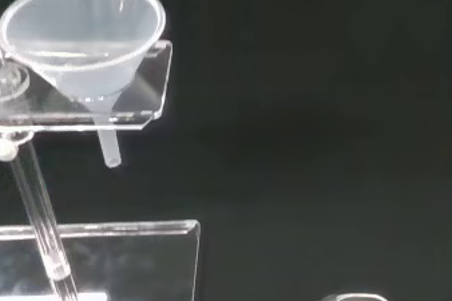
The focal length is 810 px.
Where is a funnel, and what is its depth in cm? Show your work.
Position in the image: (83, 36)
Edge pixels: (58, 90), (158, 1)
Apparent size = sqrt((158 - 58)**2 + (90 - 1)**2) = 134 px
True size ~ 7.6 cm
Depth = focal length * true size / apparent size = 810 * 7.6 / 134 = 45.9 cm
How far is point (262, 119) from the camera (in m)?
0.756
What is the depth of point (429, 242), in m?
0.647
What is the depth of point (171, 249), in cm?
63.3
